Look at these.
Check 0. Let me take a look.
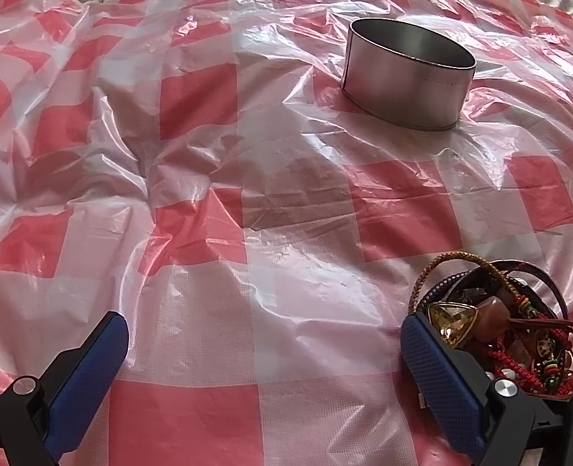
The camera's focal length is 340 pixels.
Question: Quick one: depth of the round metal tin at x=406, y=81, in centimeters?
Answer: About 18.9 cm.

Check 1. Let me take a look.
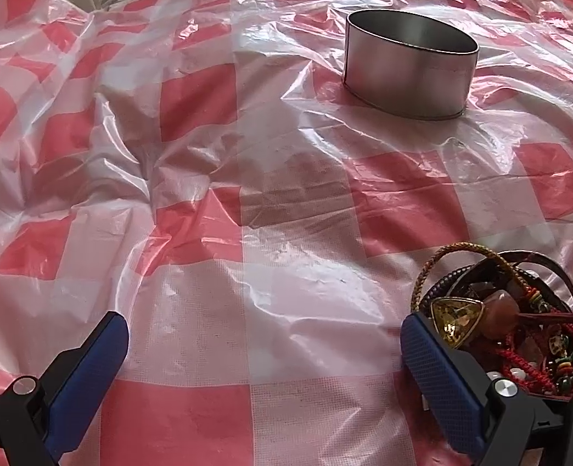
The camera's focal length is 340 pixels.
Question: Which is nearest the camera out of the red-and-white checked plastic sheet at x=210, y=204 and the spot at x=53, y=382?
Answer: The spot at x=53, y=382.

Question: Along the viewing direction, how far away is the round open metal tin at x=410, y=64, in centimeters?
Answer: About 17.7 cm.

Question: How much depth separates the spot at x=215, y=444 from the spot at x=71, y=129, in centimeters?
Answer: About 11.2 cm.

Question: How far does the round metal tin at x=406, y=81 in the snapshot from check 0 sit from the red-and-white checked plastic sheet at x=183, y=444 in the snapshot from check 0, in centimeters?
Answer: About 22.3 cm.

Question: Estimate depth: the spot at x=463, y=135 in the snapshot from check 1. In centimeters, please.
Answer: About 18.7 cm.

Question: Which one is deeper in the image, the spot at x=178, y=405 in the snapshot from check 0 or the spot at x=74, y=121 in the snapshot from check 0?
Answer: The spot at x=74, y=121 in the snapshot from check 0.

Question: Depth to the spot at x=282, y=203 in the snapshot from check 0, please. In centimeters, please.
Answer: About 17.5 cm.

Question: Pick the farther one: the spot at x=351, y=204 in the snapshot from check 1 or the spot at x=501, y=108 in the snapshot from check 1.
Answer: The spot at x=501, y=108 in the snapshot from check 1.

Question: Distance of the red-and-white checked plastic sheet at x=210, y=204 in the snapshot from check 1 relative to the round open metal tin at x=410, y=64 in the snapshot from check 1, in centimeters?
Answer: About 14.5 cm.

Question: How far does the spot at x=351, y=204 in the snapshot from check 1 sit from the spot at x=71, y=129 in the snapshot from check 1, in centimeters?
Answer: About 21.1 cm.

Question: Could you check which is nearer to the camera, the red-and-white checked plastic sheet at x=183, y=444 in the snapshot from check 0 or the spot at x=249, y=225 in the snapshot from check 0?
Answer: The red-and-white checked plastic sheet at x=183, y=444 in the snapshot from check 0.

